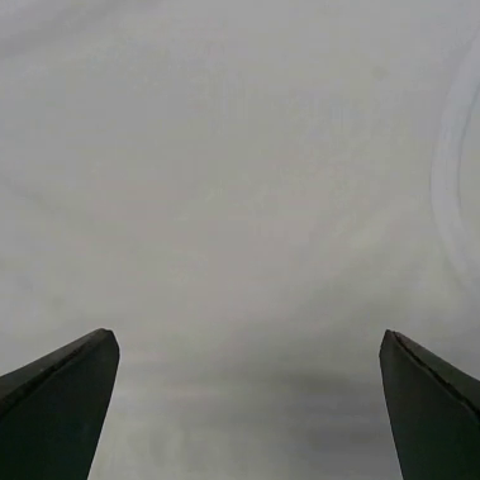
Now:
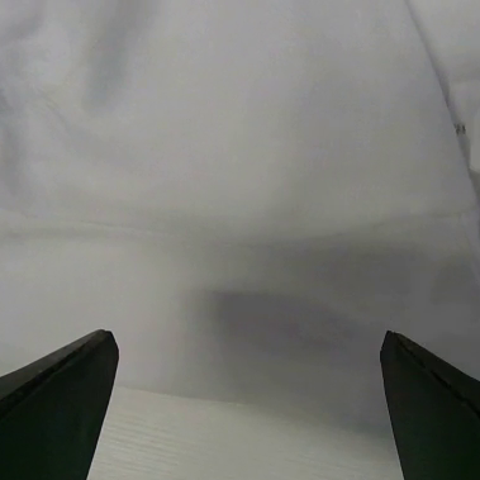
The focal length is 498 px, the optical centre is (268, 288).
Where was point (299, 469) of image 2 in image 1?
out of view
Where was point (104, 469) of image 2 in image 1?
out of view
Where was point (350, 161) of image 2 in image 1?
hidden
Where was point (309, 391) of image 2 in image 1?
out of view
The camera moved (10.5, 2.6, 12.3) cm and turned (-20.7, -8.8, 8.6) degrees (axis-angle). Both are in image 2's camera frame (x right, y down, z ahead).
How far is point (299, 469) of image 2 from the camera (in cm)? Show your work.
In image 1: out of view, so can't triangulate
Estimated depth ≈ 22.2 cm
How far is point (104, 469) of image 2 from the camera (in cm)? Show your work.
In image 1: out of view, so can't triangulate
Estimated depth ≈ 26.9 cm
